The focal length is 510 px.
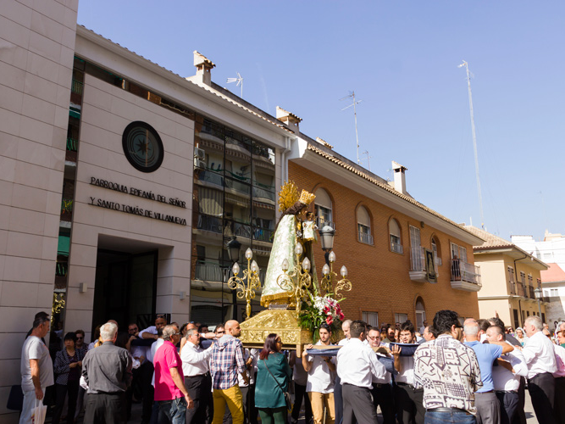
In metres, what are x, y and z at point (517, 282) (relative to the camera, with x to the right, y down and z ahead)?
(15.76, 4.74, 34.73)

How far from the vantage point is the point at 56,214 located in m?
9.25

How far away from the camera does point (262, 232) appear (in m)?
14.9

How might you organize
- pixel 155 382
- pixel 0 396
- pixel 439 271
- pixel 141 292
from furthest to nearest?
pixel 439 271 > pixel 141 292 > pixel 0 396 > pixel 155 382

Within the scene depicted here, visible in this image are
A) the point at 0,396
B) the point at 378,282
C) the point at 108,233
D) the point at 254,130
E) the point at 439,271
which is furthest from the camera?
the point at 439,271

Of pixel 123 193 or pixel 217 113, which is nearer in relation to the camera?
pixel 123 193

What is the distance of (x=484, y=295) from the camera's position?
1289 inches

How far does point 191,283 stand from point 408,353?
255 inches

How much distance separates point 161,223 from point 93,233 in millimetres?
1782

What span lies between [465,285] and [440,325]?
23.1m

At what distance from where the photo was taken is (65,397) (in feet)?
27.2

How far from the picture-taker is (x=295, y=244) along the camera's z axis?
28.7ft

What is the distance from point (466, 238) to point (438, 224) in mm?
4691

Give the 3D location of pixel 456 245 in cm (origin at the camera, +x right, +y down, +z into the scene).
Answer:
(956, 184, 2849)

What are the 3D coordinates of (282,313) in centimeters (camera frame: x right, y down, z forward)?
(0, 159, 807)

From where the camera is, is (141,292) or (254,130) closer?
(141,292)

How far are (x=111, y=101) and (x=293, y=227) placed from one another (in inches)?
211

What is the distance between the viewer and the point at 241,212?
14.3 meters

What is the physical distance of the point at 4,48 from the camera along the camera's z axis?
8923 millimetres

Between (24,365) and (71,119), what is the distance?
5405 millimetres

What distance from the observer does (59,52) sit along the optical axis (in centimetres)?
981

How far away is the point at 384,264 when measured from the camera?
20526mm

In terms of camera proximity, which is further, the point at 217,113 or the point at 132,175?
the point at 217,113
